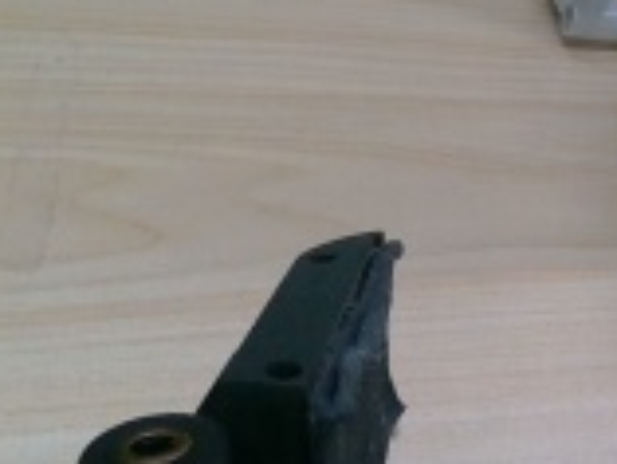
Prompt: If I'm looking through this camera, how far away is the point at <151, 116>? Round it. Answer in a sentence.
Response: The distance between the lens and the point at <151, 116> is 9 inches.

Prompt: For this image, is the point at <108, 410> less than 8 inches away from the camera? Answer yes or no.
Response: Yes.

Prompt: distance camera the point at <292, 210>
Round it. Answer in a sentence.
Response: From where the picture was taken, the point at <292, 210> is about 8 inches away.

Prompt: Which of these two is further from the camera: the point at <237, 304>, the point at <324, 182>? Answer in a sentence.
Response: Of the point at <237, 304> and the point at <324, 182>, the one farther from the camera is the point at <324, 182>.

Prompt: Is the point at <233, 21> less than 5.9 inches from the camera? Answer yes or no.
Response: No.

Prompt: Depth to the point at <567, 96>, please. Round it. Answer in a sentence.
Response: From the viewpoint of this photo, the point at <567, 96> is 9 inches away.

